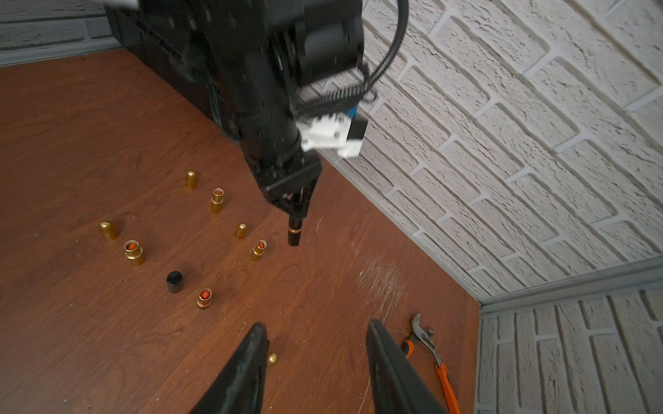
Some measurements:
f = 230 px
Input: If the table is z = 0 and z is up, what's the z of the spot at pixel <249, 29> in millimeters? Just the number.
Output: 359
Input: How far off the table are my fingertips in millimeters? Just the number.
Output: 346
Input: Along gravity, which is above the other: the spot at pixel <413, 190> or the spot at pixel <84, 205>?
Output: spot at pixel <413, 190>
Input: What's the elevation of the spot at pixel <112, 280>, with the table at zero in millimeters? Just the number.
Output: 0
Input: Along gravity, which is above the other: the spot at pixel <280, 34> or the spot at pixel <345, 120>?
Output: spot at pixel <280, 34>
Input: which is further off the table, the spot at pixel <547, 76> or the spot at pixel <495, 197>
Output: spot at pixel <547, 76>
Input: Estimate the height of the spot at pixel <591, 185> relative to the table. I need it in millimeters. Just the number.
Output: 345
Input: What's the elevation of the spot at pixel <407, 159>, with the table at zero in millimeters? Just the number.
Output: 142
